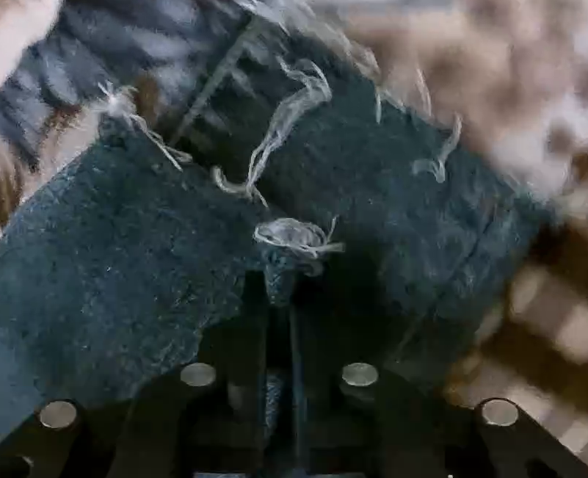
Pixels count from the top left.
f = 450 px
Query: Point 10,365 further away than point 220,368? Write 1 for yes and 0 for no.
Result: 1
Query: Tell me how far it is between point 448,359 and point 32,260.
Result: Around 11.2 cm
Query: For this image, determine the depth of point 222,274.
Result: Around 10.7 cm
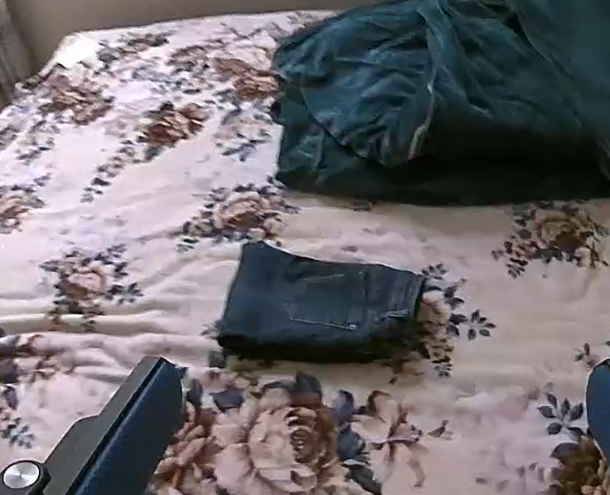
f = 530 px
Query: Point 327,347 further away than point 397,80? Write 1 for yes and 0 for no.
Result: 0
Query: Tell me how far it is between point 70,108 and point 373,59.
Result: Around 87.6 cm
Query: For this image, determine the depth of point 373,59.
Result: Around 109.5 cm
